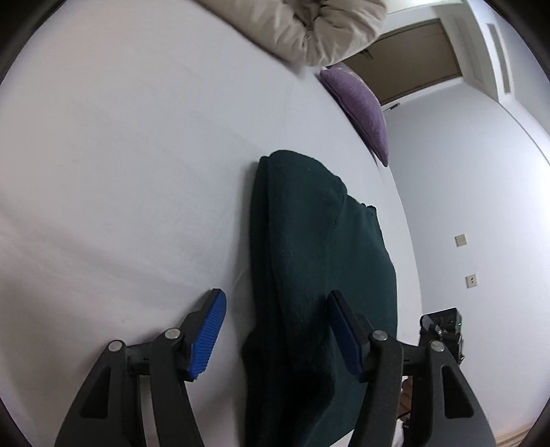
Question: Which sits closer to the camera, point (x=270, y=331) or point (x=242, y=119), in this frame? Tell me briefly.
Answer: From the camera's viewpoint, the closer of point (x=270, y=331) and point (x=242, y=119) is point (x=270, y=331).

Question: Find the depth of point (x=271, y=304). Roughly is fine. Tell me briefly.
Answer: Point (x=271, y=304) lies at roughly 5 inches from the camera.

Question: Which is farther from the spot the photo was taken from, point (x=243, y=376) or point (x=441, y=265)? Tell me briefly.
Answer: Of point (x=243, y=376) and point (x=441, y=265), the one sitting further away is point (x=441, y=265).

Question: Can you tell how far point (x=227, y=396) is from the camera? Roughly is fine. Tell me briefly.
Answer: Relative to the camera, point (x=227, y=396) sits at a depth of 4 inches.

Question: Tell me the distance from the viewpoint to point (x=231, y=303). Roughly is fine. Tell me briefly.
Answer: The range from the camera to point (x=231, y=303) is 5 inches.

